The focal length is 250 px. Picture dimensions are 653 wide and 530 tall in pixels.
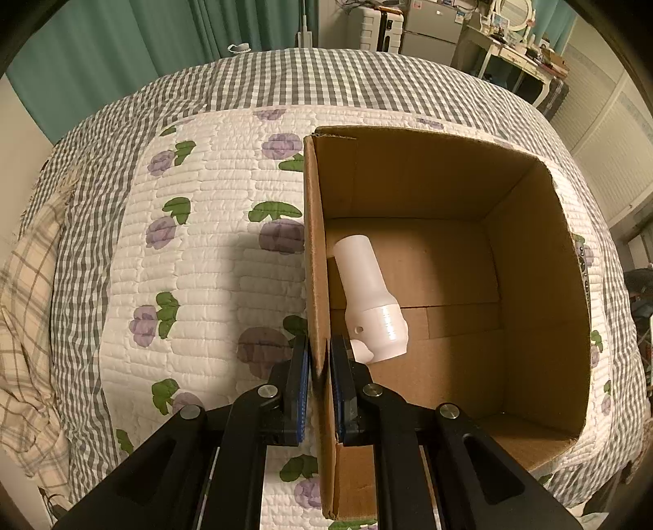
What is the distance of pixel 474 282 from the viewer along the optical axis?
0.20 meters

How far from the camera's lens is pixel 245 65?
1.107 feet

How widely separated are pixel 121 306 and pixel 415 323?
0.28m

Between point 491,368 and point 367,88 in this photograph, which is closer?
point 491,368

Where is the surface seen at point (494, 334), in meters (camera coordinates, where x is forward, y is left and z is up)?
(0.185, -0.159, -0.057)

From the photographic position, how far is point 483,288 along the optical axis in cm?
19.6

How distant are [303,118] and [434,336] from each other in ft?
0.96

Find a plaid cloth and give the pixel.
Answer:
(29,326)

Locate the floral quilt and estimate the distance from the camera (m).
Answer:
(204,265), 0.211 m

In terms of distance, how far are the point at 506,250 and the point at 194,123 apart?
15.75 inches

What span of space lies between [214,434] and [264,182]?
231 mm

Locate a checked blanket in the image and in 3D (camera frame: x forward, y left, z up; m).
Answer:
[286,86], at (0.314, 0.057, 0.297)

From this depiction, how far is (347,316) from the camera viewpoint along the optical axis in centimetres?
16.8

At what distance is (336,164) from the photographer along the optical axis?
0.16 m

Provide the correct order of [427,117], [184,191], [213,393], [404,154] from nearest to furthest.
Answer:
[404,154]
[213,393]
[184,191]
[427,117]

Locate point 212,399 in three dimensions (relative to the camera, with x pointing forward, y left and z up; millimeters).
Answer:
(173, 90, -105)

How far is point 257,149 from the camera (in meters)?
0.26

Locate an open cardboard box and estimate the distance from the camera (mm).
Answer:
[535, 253], 149 mm

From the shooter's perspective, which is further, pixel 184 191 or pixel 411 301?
pixel 184 191

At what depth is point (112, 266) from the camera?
0.21m

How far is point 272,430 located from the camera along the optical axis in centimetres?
6.2
